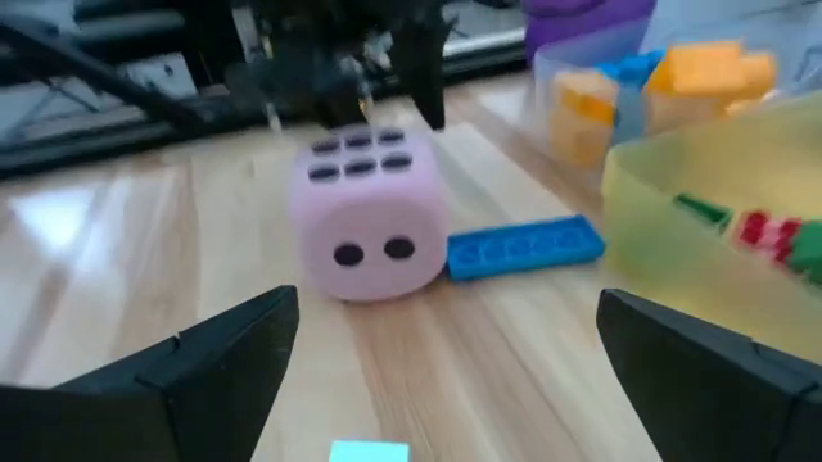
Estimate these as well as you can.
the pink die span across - 7.6 cm.
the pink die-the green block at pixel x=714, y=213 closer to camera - The pink die.
